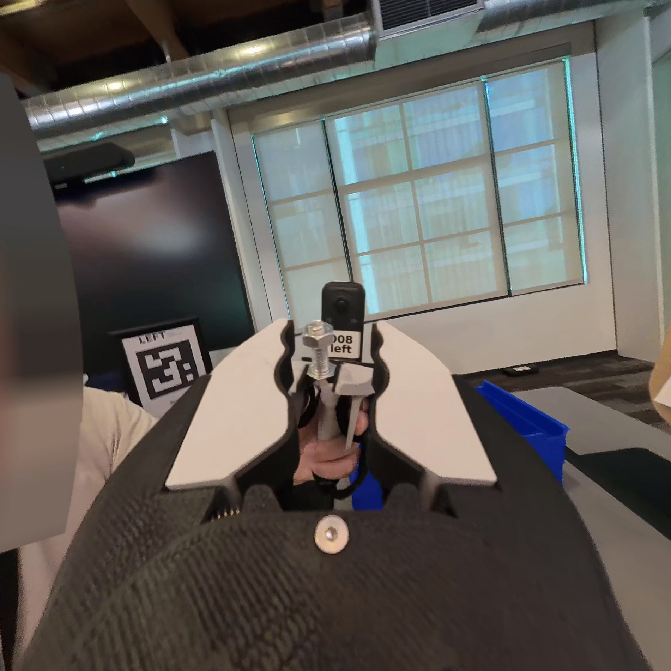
Prompt: I need to know: is the bolt at pixel 319,358 nearer the camera than the surface at 247,137 is?
Response: Yes.

Prompt: Between the blue bin at pixel 525,422 and the bolt at pixel 319,358, how far is it (cm)? Round it. Digits only.
Response: 44

Prompt: Of the blue bin at pixel 525,422 and the nut at pixel 317,336, which lies nearer to the camera?
Response: nut

